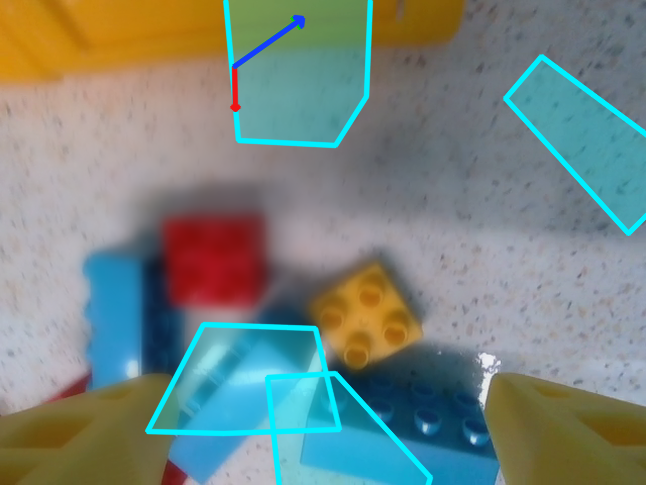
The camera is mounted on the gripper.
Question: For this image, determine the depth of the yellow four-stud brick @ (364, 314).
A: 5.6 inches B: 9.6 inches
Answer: A

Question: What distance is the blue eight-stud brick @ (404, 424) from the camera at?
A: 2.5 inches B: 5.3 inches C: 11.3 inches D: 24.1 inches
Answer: B

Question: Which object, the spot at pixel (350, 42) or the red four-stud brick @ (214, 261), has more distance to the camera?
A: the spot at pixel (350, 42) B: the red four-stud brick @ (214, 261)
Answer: B

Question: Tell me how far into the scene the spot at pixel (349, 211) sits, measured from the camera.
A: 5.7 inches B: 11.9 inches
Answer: A

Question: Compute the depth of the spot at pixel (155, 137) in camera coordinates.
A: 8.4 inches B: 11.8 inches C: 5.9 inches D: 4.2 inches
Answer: C

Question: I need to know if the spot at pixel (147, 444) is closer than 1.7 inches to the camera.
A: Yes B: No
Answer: B

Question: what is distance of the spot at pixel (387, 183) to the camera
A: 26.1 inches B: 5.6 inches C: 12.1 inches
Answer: B

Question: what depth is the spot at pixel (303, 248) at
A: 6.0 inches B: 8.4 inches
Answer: A

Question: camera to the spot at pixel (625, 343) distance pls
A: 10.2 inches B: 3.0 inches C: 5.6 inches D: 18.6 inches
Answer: C

